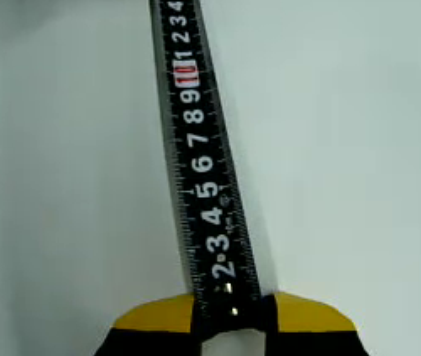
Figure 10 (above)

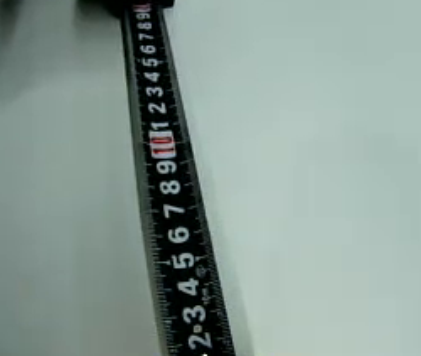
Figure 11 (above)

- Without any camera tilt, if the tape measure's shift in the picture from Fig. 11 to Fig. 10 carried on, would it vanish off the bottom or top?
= top
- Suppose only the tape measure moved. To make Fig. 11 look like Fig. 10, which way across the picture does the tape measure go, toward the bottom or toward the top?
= toward the top
